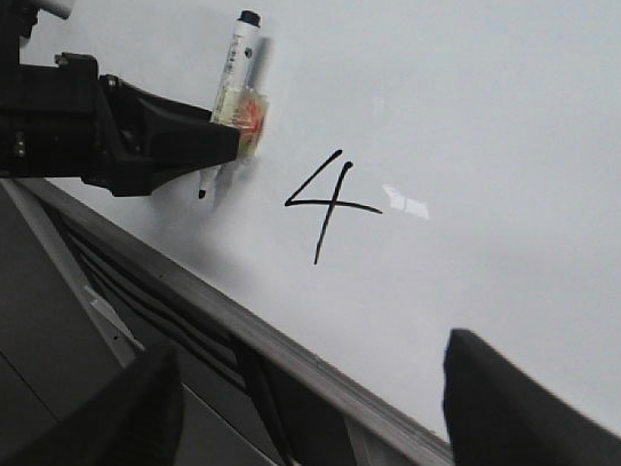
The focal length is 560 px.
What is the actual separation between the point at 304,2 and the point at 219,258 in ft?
0.610

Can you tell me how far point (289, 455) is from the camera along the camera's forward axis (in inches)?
27.92

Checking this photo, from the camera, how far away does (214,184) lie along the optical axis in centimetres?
41.7

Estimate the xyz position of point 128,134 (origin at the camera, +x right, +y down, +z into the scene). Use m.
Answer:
(-0.101, -0.055, 0.312)

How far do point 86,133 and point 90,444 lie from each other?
0.268 m

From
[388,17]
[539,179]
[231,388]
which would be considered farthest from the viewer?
[231,388]

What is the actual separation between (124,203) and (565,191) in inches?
14.68

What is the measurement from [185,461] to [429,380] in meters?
1.164

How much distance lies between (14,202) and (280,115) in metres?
0.770

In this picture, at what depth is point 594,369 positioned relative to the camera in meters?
0.243

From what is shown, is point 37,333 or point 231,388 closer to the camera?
point 231,388

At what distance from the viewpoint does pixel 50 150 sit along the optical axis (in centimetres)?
30.8

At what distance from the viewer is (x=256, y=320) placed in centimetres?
38.1

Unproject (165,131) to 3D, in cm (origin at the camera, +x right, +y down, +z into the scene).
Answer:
(-8.1, -5.7, 31.1)

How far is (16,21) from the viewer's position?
0.306 metres

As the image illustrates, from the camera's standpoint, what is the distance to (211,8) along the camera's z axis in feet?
1.401

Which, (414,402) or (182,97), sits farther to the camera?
(182,97)

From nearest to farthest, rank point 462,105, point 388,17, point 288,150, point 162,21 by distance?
point 462,105 < point 388,17 < point 288,150 < point 162,21

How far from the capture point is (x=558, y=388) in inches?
9.95

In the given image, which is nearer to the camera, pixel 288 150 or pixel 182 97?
pixel 288 150

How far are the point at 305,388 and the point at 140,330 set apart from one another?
55.5 cm

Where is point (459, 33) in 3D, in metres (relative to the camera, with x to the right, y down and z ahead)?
(0.077, -0.103, 0.290)

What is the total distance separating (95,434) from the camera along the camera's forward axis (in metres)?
0.078
